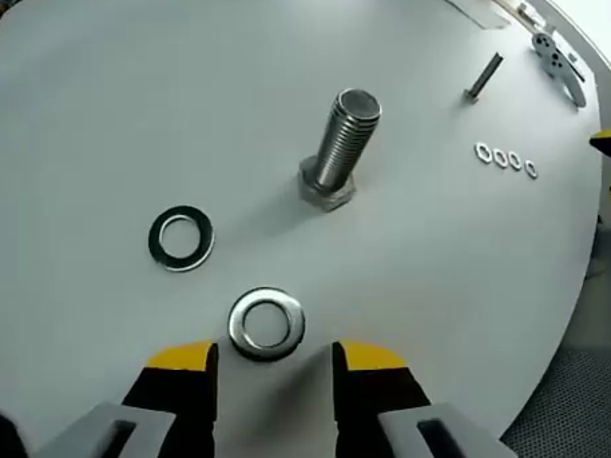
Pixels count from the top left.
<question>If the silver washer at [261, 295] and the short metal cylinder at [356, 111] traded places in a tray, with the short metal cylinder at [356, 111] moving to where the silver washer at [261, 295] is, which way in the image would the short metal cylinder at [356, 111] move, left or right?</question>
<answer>Left</answer>
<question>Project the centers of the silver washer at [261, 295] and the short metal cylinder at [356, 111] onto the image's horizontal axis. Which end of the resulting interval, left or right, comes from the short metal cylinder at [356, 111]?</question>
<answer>Right</answer>
